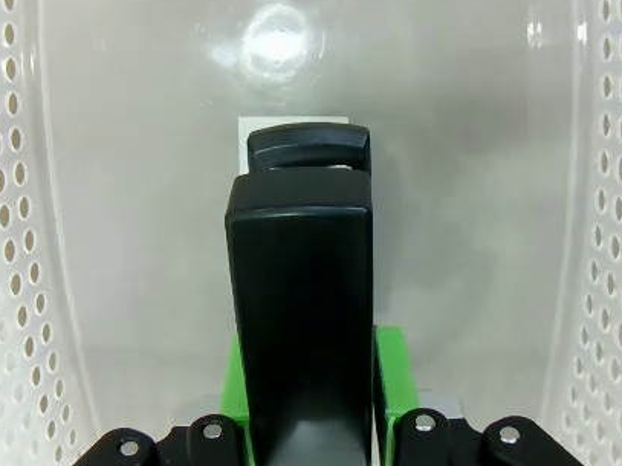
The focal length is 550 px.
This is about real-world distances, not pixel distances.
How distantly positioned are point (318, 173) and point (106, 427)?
0.554ft

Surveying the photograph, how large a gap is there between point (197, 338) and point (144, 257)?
0.035 m

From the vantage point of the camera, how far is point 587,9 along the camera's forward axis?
15.0cm

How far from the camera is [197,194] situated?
0.601 feet

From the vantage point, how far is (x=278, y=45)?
167mm

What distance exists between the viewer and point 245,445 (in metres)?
0.112

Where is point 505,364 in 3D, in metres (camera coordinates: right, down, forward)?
(0.071, 0.048, 0.191)

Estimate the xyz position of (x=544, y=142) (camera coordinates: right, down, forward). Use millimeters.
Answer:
(76, -29, 168)

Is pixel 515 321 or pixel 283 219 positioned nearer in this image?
pixel 283 219

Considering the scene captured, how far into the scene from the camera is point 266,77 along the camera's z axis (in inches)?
6.71

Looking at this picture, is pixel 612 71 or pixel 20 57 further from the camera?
pixel 20 57

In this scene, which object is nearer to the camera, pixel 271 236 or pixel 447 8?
pixel 271 236

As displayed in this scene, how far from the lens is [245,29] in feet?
0.546

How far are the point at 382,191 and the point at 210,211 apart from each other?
0.058 metres

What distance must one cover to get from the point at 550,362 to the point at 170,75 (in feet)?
0.553

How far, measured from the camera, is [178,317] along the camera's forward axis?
0.644 feet

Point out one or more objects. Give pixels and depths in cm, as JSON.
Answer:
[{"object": "basket floor", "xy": [463, 136], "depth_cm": 17.0}]

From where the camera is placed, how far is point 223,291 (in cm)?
19.2
